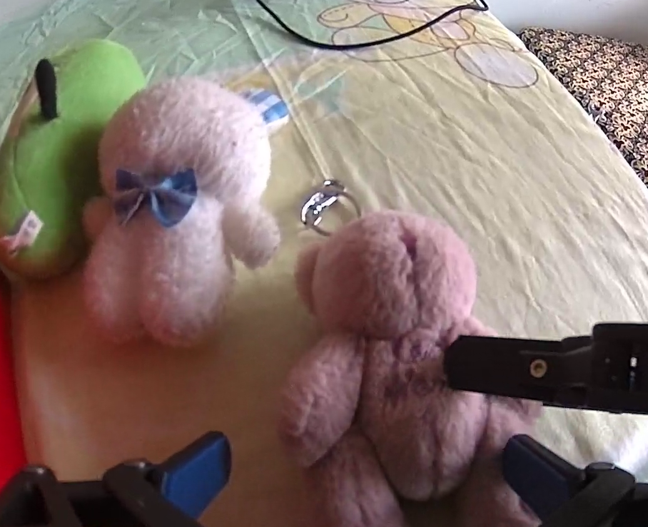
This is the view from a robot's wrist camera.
Of the two, point (398, 511) and point (164, 213), which is closest to the camera?

Going with point (398, 511).

Point (164, 213) from point (623, 143), distance?

Approximately 0.534 meters.

How much farther away does point (372, 61) sit than point (268, 219)?

The gap is 0.125 meters.

Looking at this photo, what's the depth of point (210, 245)?

The camera is 0.177 meters from point (210, 245).

What's the 3D distance point (53, 131) to point (210, 245)?

Looks like 0.101 meters.

Say the depth of point (53, 131).

It's roughly 0.185 meters from the lens.

